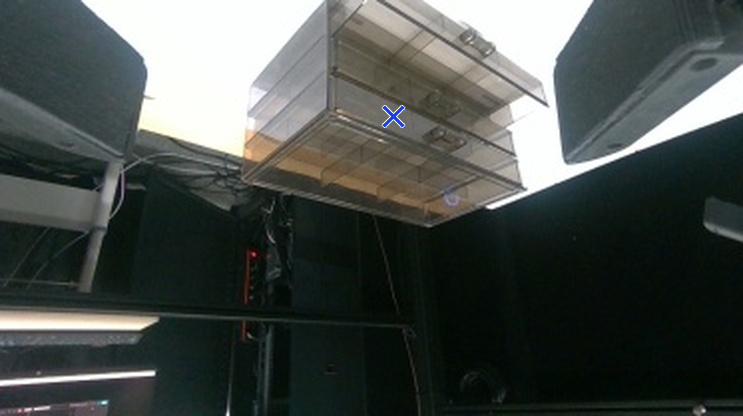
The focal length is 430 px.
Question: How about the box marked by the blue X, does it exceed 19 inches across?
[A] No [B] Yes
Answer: A

